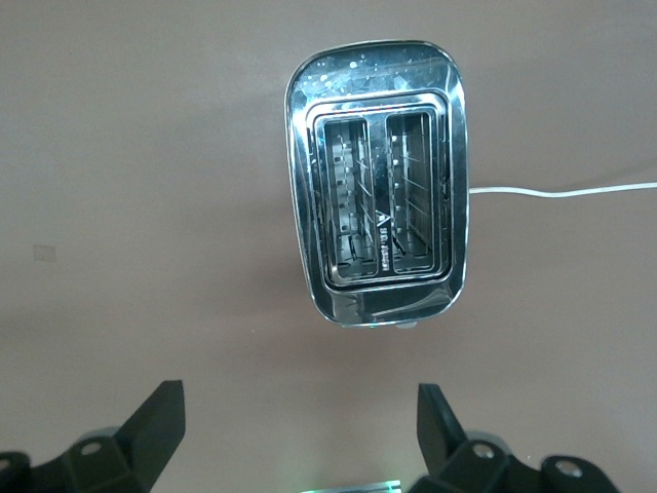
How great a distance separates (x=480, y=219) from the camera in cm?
54.0

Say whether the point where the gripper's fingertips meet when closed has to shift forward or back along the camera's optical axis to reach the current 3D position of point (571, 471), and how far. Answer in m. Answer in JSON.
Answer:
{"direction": "back", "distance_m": 0.070}

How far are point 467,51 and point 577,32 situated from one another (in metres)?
0.135

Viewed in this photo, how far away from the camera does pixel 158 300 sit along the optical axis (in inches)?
22.11

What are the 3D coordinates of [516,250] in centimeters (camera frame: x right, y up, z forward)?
(26.0, -0.3, 55.3)

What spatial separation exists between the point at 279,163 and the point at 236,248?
0.129 meters

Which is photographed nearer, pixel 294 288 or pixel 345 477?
pixel 294 288

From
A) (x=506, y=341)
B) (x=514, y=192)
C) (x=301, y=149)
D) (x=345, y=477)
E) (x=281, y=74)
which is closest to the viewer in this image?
(x=301, y=149)

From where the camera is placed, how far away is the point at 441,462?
0.118 meters

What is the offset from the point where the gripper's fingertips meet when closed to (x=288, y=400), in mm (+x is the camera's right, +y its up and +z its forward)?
(-54, -175, 449)

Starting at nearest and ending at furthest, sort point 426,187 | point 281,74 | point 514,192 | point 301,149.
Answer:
point 301,149 → point 426,187 → point 281,74 → point 514,192

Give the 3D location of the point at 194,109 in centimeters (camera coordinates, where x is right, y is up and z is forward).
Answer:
(-17.0, 17.3, 49.3)

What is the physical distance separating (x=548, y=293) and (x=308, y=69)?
18.47 inches

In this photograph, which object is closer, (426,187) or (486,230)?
(426,187)

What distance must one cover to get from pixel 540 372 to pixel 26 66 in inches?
32.10

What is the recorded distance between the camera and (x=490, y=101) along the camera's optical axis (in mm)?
499

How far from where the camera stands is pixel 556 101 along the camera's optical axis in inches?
19.69

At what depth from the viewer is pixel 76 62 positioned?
18.72 inches

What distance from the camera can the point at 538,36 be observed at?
479mm

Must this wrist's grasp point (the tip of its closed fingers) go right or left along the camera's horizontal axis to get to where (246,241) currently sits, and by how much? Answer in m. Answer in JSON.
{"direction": "left", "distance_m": 0.104}

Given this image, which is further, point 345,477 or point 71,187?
point 345,477

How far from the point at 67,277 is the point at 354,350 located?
0.420 meters

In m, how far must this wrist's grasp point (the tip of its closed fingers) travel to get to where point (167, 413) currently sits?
0.053

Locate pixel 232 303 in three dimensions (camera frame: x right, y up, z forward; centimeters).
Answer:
(-14.0, -7.9, 56.6)

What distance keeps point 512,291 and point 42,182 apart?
657 mm

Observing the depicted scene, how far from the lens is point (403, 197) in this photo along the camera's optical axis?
428mm

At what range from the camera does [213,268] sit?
0.551 m
